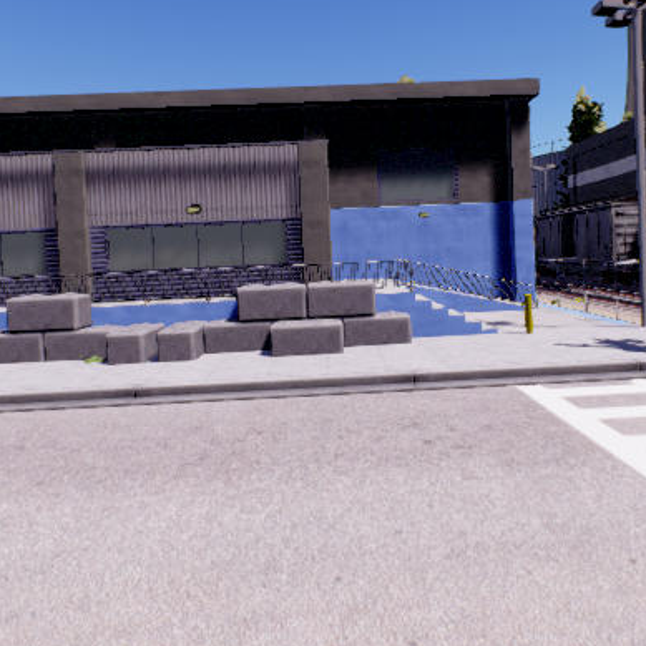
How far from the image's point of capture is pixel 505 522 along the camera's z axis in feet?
19.2

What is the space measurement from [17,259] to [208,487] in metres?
14.6

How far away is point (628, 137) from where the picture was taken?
34.3 metres

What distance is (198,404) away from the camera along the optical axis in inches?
442

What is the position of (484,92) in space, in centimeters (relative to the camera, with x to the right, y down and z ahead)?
(769, -1104, 2396)

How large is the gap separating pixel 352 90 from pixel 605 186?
24.5m

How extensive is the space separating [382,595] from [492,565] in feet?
3.61

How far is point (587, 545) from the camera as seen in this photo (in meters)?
5.34

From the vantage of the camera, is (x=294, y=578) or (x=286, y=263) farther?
(x=286, y=263)

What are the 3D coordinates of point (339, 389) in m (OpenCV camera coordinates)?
(0.38, 1.35, 11.50)

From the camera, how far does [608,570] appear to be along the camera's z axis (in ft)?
16.2

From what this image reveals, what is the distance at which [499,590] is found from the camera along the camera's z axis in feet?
15.7

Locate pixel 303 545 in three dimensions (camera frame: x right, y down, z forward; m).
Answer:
(-0.19, 2.22, 5.68)

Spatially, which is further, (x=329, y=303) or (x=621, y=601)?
(x=329, y=303)

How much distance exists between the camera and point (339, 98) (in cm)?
2408

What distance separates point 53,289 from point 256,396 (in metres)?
8.92

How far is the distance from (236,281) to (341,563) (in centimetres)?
1354

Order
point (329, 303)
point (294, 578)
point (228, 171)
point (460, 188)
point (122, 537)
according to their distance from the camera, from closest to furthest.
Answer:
point (294, 578) → point (122, 537) → point (329, 303) → point (228, 171) → point (460, 188)

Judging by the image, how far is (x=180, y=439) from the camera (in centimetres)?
915

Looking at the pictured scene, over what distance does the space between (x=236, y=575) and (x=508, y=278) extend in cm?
2364

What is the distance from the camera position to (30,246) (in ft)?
59.1

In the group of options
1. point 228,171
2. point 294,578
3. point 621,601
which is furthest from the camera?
point 228,171

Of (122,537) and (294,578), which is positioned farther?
(122,537)
